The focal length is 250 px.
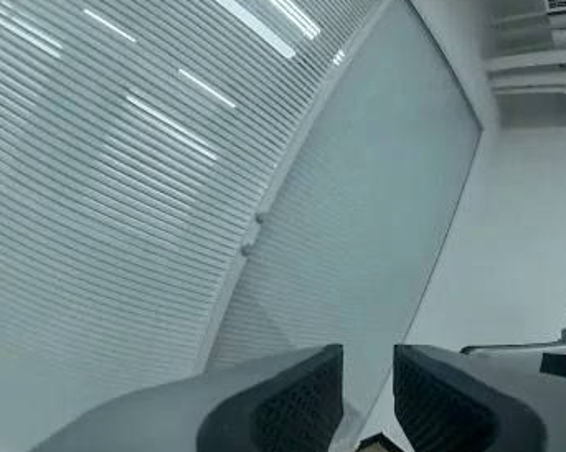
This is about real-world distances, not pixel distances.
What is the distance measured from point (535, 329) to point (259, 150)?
148.4 cm

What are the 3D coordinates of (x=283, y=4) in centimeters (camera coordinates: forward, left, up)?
(66.2, 5.2, 70.4)

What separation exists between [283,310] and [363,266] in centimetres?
39.2

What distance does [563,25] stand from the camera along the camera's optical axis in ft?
1.940

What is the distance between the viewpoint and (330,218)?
2.976 feet

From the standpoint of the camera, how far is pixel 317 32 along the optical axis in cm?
72.8

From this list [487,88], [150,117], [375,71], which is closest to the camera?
[150,117]

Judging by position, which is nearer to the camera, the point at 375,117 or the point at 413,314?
the point at 375,117

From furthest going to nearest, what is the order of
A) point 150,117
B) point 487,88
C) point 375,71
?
point 487,88 → point 375,71 → point 150,117

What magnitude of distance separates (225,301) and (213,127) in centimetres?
50.3

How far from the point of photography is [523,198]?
1035 mm

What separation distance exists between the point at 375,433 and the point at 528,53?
262.6 centimetres

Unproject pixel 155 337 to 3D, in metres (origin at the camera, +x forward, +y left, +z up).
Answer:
(0.718, 0.389, -0.319)

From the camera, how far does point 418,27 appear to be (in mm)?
884

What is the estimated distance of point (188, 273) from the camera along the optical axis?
0.736 metres

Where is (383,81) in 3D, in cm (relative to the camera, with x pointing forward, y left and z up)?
(87.9, -37.9, 60.6)

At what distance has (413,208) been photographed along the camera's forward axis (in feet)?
3.582

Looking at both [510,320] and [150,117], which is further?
[510,320]

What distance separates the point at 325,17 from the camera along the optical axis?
722 millimetres

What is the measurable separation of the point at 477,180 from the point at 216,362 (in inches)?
68.65

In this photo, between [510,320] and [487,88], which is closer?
[510,320]

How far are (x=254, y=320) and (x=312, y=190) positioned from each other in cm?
48.7

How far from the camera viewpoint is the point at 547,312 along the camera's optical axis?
2.419 feet
